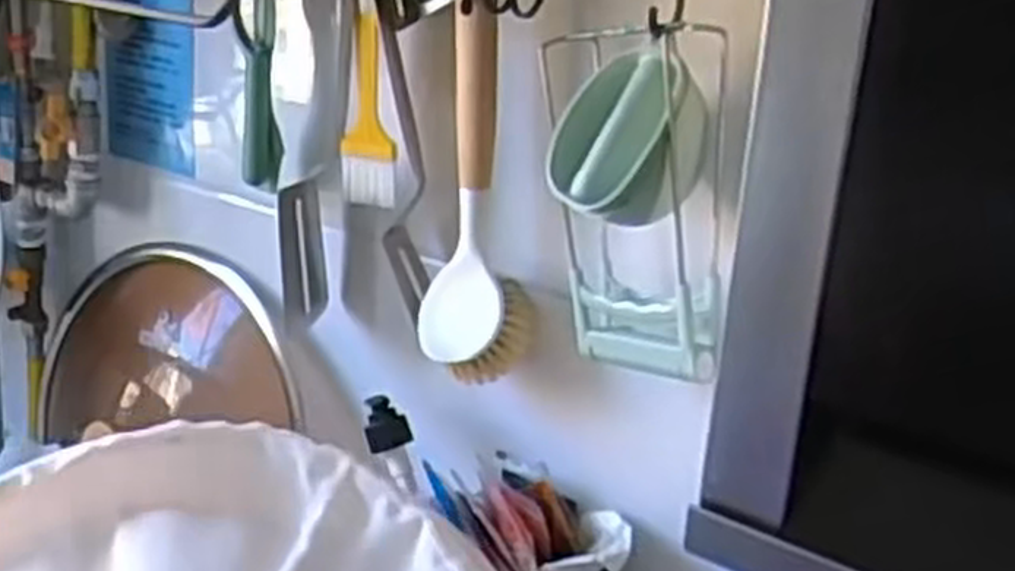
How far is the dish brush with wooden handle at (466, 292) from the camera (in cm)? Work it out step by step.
Edge pixels: (476, 3), (474, 383)
Physical size parallel to the image plane ≈ 23.0 cm
Size in the image = √((476 - 474)² + (383 - 3)²) = 380 px
Focal length ≈ 1170 px
Depth = focal length × physical size / size in the image = 1170 × 23.0 / 380 = 70.8 cm
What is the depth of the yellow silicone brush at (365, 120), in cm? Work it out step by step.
Edge pixels: (369, 0), (369, 206)
Physical size parallel to the image plane ≈ 13.3 cm
Size in the image = 206 - 0 = 206 px
Depth = focal length × physical size / size in the image = 1170 × 13.3 / 206 = 75.5 cm
